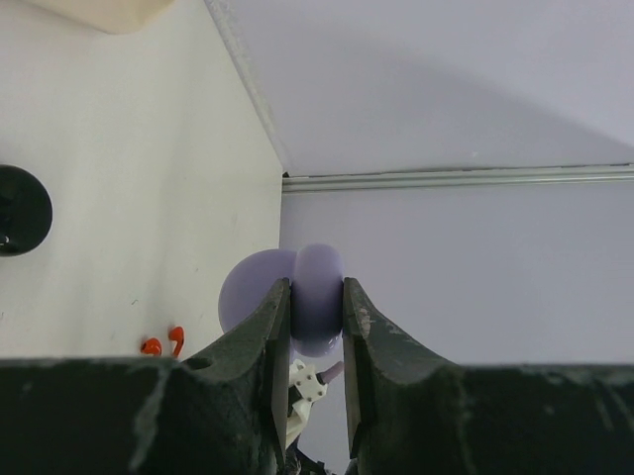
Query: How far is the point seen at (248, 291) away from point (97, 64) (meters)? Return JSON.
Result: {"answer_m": 0.248}
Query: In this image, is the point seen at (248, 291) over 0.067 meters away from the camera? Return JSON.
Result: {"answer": true}
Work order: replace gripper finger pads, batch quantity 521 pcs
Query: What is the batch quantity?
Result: The batch quantity is 521 pcs.
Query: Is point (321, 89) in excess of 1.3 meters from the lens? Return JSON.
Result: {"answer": false}
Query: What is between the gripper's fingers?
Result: A rounded, pale purple object
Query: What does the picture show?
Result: A dark two-fingered gripper is around a smooth pale purple object above a pale surface, with two small red items and a round black object nearby.
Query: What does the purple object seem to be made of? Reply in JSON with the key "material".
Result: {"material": "plastic"}
